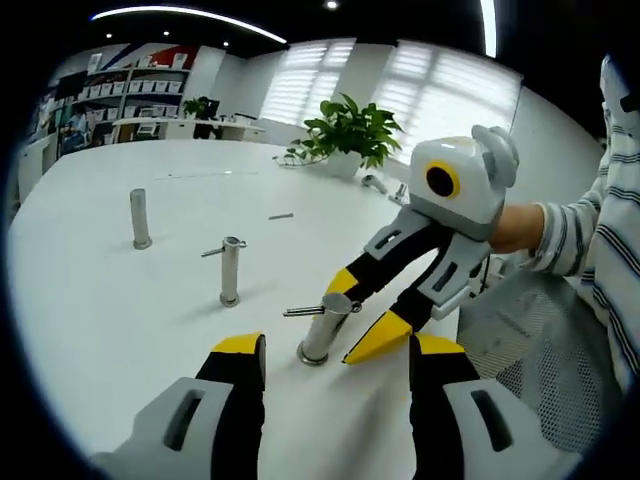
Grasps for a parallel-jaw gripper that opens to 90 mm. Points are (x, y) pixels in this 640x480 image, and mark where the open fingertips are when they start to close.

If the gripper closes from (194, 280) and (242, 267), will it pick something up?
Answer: Yes

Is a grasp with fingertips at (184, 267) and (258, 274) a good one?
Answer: Yes

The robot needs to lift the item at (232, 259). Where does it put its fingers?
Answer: [[209, 265], [242, 283]]

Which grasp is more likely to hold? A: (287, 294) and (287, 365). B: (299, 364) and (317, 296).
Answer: B

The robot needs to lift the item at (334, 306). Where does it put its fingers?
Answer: [[314, 299], [320, 368]]

